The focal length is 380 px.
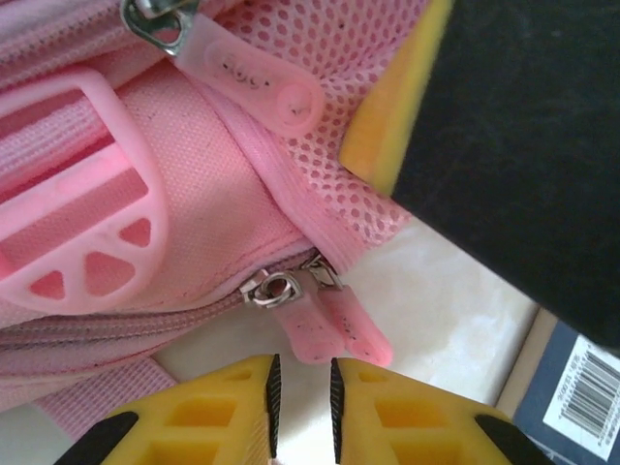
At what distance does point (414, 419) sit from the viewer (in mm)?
72

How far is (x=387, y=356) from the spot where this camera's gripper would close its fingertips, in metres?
0.022

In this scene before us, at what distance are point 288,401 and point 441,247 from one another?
0.066 m

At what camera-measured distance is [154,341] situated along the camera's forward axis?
0.092m

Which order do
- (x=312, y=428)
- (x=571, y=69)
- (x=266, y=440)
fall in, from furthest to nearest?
(x=312, y=428) > (x=266, y=440) > (x=571, y=69)

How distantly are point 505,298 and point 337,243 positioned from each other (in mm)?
77

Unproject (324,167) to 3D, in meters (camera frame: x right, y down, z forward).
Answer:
(0.004, -0.014, 0.077)

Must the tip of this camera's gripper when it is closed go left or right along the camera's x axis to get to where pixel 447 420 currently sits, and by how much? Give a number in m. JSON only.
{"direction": "right", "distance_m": 0.023}

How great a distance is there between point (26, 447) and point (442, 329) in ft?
0.380

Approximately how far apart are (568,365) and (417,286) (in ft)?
0.188

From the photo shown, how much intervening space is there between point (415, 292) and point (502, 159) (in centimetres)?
7.7

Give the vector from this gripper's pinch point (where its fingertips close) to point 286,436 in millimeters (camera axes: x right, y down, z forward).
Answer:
(-6, 22, 12)

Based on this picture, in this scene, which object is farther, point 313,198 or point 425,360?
point 425,360

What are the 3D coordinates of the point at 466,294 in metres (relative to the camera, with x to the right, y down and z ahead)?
(0.052, 0.019, 0.122)

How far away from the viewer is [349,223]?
0.080 meters

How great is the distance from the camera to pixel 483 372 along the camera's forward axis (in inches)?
4.81

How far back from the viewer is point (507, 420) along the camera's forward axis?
0.062 meters

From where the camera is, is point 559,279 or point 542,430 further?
point 542,430

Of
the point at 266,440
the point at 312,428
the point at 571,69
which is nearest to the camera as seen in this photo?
the point at 571,69

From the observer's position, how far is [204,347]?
102 mm

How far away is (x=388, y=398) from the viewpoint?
70 millimetres

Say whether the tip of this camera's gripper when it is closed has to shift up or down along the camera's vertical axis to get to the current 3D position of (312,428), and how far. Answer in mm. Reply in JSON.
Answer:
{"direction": "down", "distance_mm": 21}

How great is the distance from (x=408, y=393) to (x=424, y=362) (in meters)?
0.050

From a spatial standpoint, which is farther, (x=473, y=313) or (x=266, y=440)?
(x=473, y=313)

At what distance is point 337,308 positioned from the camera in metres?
0.096

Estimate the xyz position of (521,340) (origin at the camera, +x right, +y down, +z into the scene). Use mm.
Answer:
(73, 35, 127)

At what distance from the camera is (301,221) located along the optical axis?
79 millimetres
